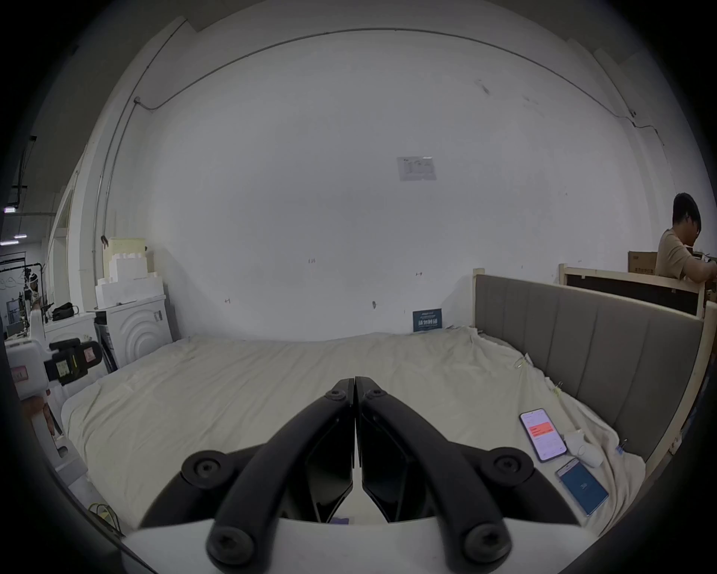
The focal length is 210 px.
For this image, is the camera closer to the point at x=292, y=388 or not, when compared with the point at x=515, y=383? True or false? Answer: false
For this image, is the camera closer to the point at x=273, y=275 or not, when compared with the point at x=232, y=424? True or false? Answer: false
Work out how far the point at x=274, y=189 is from the camera's viewpoint. Answer: ~1.163 metres
So how far away from us is the point at x=433, y=306 in this picture? Answer: ~1.197 metres
How much distance lies between the point at x=433, y=306 and the point at x=232, y=424, point to point? Answer: ~1.129 metres
Looking at this photo, what's the depth of the point at x=472, y=264? Answer: ~1.158 metres
What's the 3D distance the point at x=515, y=383 to the point at x=274, y=189? Answer: ~1.509 metres
